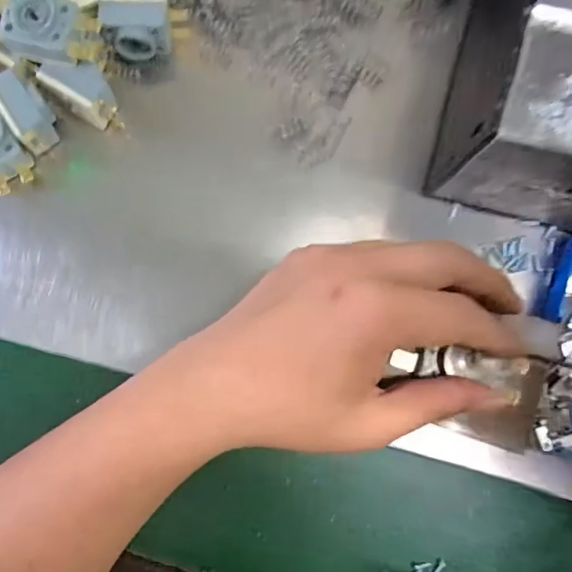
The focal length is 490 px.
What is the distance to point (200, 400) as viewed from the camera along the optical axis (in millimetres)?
199

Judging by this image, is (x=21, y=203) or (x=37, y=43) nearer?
(x=37, y=43)

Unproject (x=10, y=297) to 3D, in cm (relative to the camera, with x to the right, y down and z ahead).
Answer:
(-15.7, 0.7, 26.0)

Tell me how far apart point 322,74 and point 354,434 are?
195mm

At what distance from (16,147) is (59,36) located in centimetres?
6.2

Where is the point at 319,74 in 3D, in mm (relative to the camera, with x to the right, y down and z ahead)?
(17, -116, 284)

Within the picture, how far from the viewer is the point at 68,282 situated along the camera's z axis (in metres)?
0.263

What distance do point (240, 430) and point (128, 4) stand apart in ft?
0.760

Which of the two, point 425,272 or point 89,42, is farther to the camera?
point 89,42

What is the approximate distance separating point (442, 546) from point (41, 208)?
0.967ft

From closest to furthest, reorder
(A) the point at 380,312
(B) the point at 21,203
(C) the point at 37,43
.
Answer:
(A) the point at 380,312, (C) the point at 37,43, (B) the point at 21,203

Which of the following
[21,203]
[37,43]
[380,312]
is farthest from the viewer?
[21,203]

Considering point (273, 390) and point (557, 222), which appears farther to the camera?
point (557, 222)

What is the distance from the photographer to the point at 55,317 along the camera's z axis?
260 mm

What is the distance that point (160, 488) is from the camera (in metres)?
0.221

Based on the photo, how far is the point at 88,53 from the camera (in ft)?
0.855

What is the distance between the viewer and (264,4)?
0.946 feet

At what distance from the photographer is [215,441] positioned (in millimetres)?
199

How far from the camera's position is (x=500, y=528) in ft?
0.925

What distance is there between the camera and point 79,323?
26.1cm

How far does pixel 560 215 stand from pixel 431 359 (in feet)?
0.363

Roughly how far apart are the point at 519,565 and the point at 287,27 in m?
0.321

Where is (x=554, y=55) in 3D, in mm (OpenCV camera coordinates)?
(101, -88, 212)
